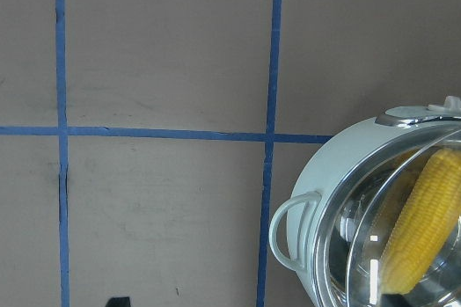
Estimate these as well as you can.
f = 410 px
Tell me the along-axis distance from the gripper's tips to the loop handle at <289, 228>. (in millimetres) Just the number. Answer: 268
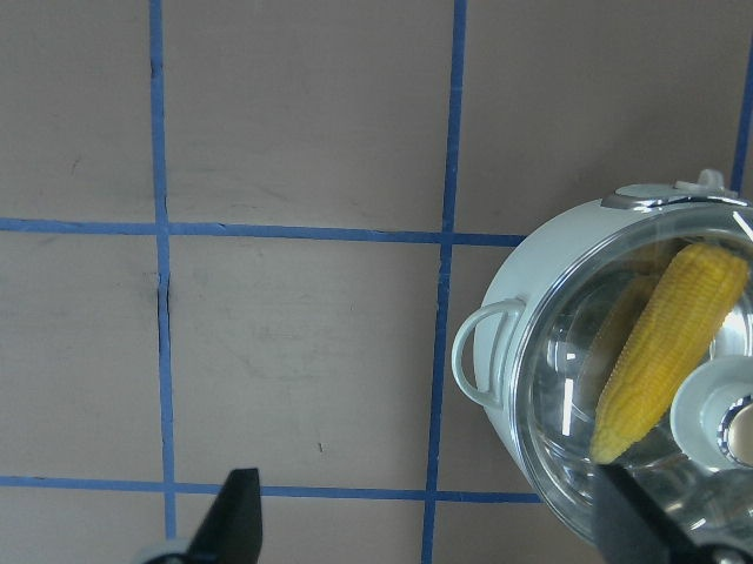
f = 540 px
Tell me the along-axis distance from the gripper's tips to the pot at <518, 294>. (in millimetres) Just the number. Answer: 208
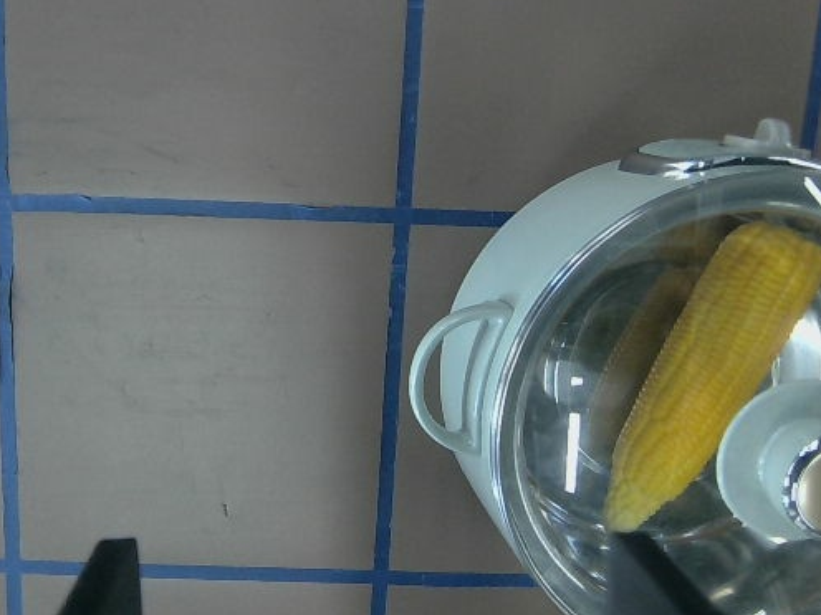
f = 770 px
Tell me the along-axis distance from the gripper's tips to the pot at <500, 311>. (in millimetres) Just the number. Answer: 191
